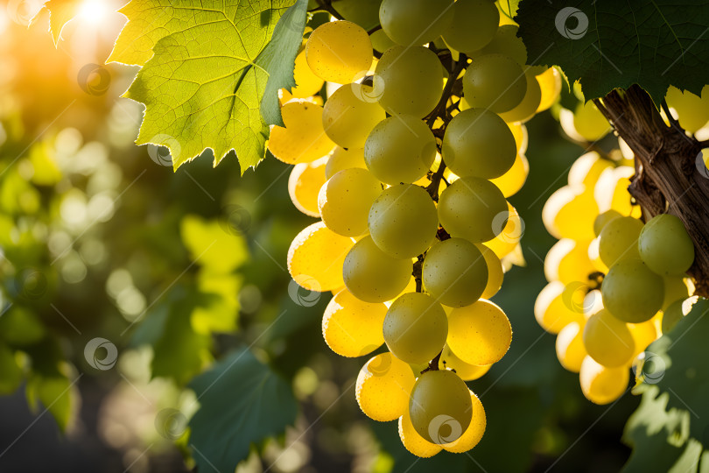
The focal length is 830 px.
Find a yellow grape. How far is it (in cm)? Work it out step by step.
Location: (415, 328)
Endpoints: (413, 363), (417, 292)
Span in the image = √((417 − 413)² + (363 − 292)²) = 71 px
Physical span ≈ 1.9 cm
Distance = focal length × physical span ÷ span in the image = 830 × 1.9 ÷ 71 = 22.2 cm
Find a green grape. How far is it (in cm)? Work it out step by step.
Location: (403, 221)
Endpoints: (400, 257), (407, 184)
Span in the image = √((407 − 400)² + (257 − 184)²) = 73 px
Physical span ≈ 2.0 cm
Distance = focal length × physical span ÷ span in the image = 830 × 2.0 ÷ 73 = 22.7 cm
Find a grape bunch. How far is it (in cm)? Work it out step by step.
Location: (610, 263)
Endpoints: (594, 105), (607, 402)
Span in the image = √((607 − 594)² + (402 − 105)²) = 297 px
Physical span ≈ 10.1 cm
Distance = focal length × physical span ÷ span in the image = 830 × 10.1 ÷ 297 = 28.2 cm
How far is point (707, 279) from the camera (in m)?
0.23
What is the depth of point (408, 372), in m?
0.25
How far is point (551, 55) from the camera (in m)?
0.22
